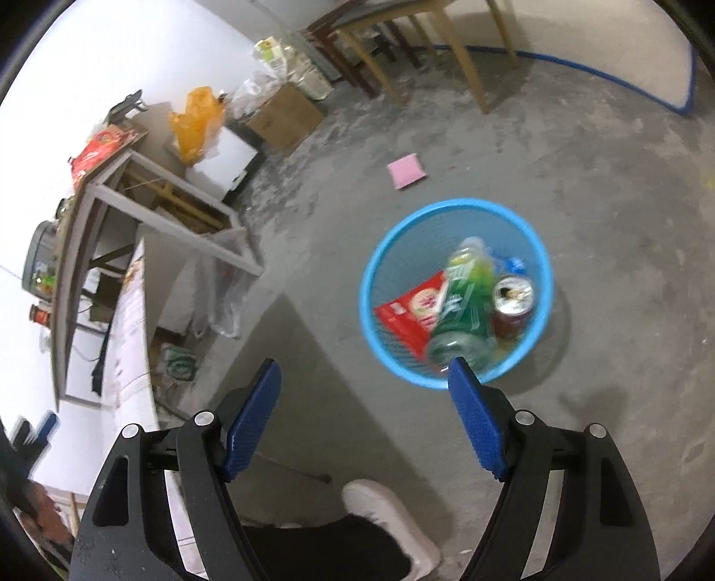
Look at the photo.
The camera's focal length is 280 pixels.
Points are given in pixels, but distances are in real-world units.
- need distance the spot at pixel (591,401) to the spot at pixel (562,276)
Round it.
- 0.24 m
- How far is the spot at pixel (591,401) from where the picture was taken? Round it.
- 0.33 m
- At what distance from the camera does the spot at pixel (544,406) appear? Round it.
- 0.37 m
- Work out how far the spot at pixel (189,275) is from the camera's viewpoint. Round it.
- 1.11 m
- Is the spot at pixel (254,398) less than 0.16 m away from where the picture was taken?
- yes
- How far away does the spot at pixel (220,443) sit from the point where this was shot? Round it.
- 0.06 m
